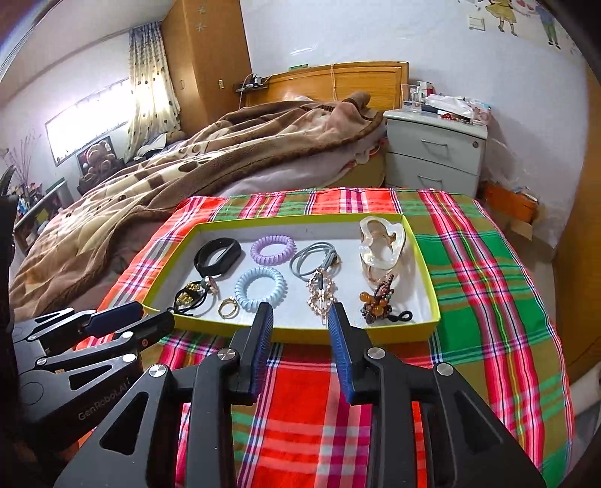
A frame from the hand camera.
Is the gold hairpin @ (320, 294) nearer the camera than the brown blanket @ (188, 165) is?
Yep.

Give me the direct distance from the point at (346, 198) to the green-rimmed tray @ (420, 334). Roughly is fine. Reply in plain English.
Straight line: 24 cm.

The green-rimmed tray @ (420, 334) — depth? Roughly is fine. Reply in plain English.
About 16 cm.

Give me the direct distance from the brown blanket @ (188, 165) to the gold hairpin @ (320, 294). Roughly is fine. Reply in plain English.
79 cm or so.

Which is the closer of the two, the plaid cloth @ (480, 263) or the point at (316, 154)? Reply in plain English.
The nearer one is the plaid cloth @ (480, 263).

Between the point at (316, 154) and the plaid cloth @ (480, 263), what's the distance? Roughly is fine. Reply in plain English.
Around 54 cm.

camera to the point at (167, 183) distance pls
Roughly is fine. Reply in plain English.
Looks like 60 cm.

